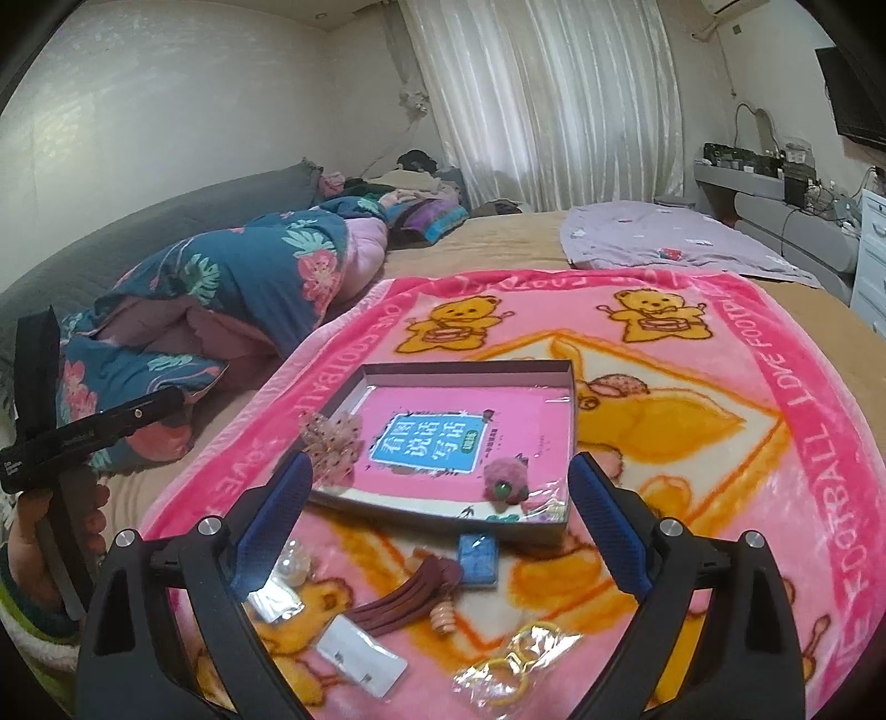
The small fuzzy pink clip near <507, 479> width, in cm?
4 centimeters
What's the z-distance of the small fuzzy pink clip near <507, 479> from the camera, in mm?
275 millimeters
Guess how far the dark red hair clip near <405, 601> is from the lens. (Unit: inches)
8 inches
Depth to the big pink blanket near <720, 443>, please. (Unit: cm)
26 centimeters
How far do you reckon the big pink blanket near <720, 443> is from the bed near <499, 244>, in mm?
991 millimeters
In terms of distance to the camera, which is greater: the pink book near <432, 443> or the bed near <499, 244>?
the bed
